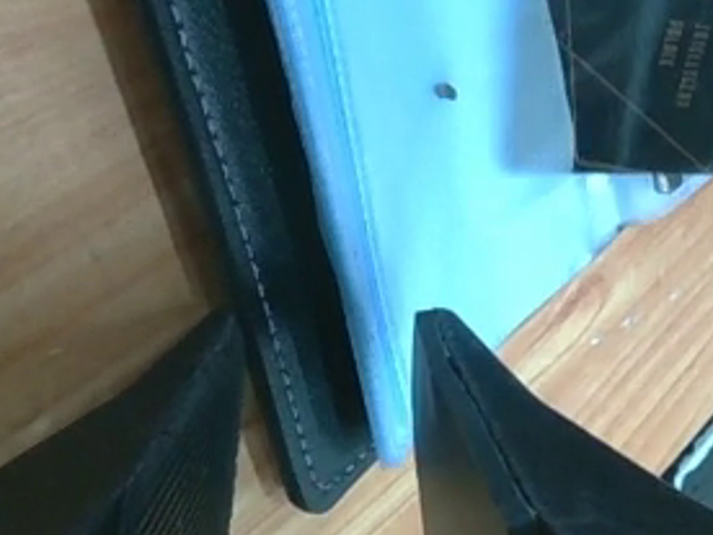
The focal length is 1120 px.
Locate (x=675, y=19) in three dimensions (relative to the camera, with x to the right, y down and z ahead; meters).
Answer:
(0.053, -0.041, 0.184)

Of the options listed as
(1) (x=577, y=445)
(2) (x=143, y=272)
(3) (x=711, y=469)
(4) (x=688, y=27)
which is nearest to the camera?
(1) (x=577, y=445)

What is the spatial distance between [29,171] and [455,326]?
0.054 m

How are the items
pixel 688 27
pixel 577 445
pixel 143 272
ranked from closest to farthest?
pixel 577 445 → pixel 143 272 → pixel 688 27

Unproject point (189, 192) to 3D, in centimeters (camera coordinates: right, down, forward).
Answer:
(-2.2, -1.0, 14.4)

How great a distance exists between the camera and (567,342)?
21.3 centimetres

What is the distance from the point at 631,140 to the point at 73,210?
100mm

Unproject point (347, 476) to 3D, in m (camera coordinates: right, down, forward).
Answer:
(-0.002, 0.031, 0.168)

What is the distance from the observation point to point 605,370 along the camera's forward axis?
0.226 meters

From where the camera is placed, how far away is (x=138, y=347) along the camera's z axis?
0.144 meters

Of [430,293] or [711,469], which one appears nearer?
[430,293]

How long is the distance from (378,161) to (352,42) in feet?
0.056

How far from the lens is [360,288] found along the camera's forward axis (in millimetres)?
154

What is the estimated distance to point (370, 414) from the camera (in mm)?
163

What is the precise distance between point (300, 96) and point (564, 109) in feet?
0.187

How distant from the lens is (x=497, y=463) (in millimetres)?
94

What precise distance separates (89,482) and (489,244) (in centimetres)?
9.7

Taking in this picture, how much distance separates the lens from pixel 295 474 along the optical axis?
161mm

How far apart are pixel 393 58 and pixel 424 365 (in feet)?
0.144

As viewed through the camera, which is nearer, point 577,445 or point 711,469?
point 577,445

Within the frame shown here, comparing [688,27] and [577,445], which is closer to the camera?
[577,445]

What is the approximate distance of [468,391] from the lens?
4.43 inches

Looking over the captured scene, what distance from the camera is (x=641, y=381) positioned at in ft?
0.777
